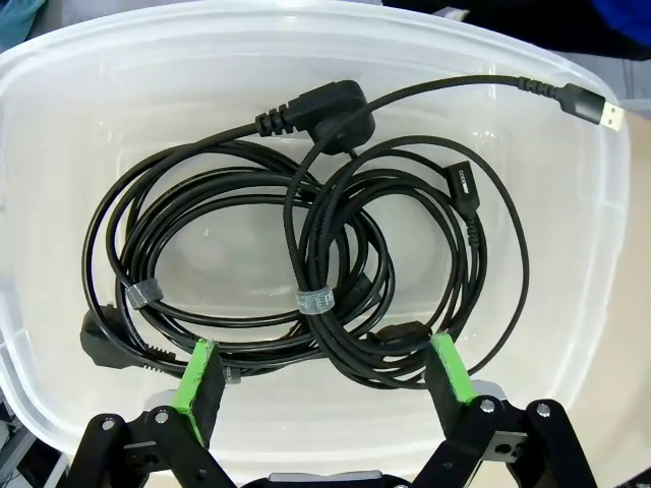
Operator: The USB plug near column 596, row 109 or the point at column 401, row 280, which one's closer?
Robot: The USB plug near column 596, row 109 is nearer the lens.
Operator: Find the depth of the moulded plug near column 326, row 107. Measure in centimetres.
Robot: 18.2 cm or so.
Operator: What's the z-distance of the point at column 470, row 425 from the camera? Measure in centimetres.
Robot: About 8.7 cm.
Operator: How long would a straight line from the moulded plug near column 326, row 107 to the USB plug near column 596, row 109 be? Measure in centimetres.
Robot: They're about 13.7 cm apart.
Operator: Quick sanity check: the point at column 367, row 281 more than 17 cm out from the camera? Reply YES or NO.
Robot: YES
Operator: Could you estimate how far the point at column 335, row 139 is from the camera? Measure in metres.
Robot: Close to 0.190 m.
